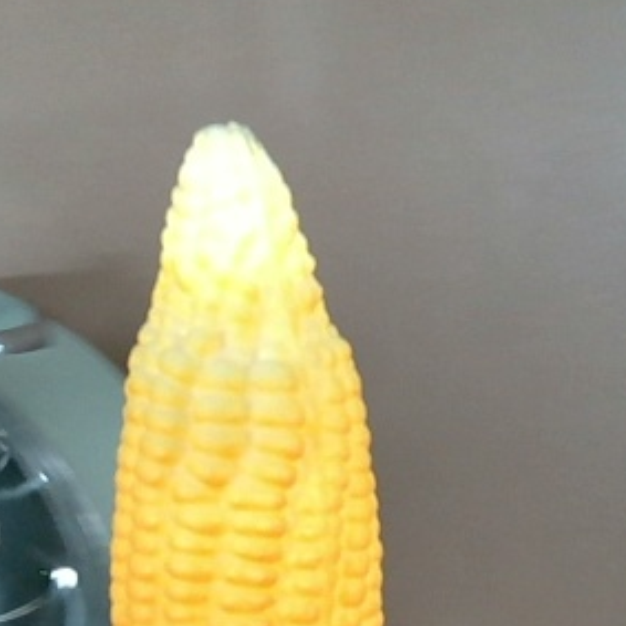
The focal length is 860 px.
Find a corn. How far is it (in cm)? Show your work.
Pixel: (248, 587)
Edge pixels: (113, 543), (379, 543)
Size in pixels = 379 − 113 = 266 px
Physical size ≈ 4.1 cm
Distance = focal length × physical size ÷ size in pixels = 860 × 4.1 ÷ 266 = 13.3 cm
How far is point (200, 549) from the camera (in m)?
0.121
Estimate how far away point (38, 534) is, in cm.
40.0
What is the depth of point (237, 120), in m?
0.419
